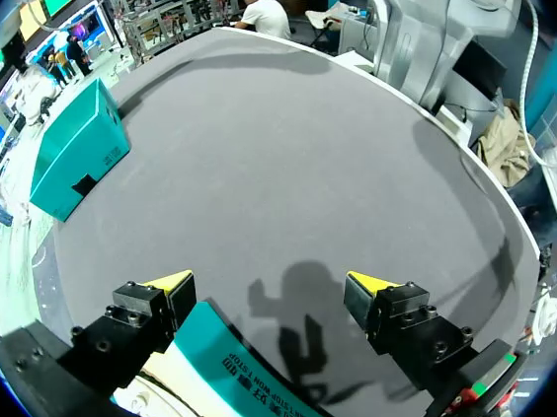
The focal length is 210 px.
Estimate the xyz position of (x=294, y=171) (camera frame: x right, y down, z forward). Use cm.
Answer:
(2.7, -6.3, 34.9)

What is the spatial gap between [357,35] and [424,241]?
1.26 meters

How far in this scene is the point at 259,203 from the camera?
329 millimetres

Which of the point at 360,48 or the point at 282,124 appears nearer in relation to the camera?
the point at 282,124

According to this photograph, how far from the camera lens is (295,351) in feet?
0.78

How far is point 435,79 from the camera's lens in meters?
0.52

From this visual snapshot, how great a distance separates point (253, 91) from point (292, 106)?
117 millimetres

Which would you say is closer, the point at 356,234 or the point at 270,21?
the point at 356,234

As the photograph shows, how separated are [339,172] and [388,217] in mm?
114

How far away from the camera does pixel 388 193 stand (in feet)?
1.06

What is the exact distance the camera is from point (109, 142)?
0.34 metres

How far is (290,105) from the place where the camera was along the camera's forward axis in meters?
0.42

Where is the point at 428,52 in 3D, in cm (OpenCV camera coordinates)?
(53.1, -54.5, 43.3)

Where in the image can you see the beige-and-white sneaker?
(158, 399)

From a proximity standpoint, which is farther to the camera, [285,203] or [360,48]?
[360,48]

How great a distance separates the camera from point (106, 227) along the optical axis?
1.076 feet

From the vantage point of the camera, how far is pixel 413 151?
0.36 m

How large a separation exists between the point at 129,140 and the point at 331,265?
544mm
